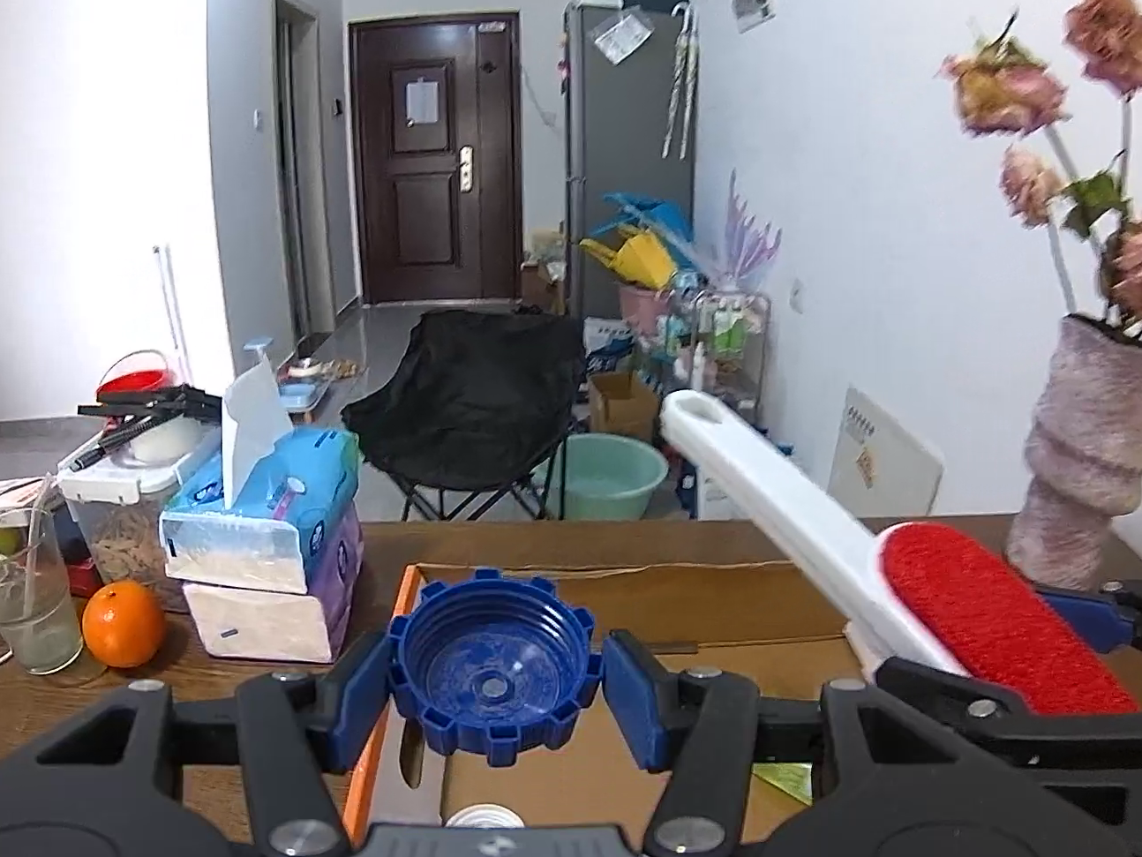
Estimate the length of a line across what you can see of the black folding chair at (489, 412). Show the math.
True size ≈ 54.8 cm
Edge pixels: (341, 412), (571, 412)
Size in pixels = 571 − 341 = 230 px
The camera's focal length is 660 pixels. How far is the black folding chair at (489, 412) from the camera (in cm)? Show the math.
Depth = focal length × true size ÷ size in pixels = 660 × 54.8 ÷ 230 = 157.3 cm
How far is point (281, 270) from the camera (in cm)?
317.4
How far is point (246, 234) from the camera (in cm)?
266.7
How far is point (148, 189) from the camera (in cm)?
223.2
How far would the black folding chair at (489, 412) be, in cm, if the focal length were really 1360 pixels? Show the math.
Depth = focal length × true size ÷ size in pixels = 1360 × 54.8 ÷ 230 = 324.0 cm
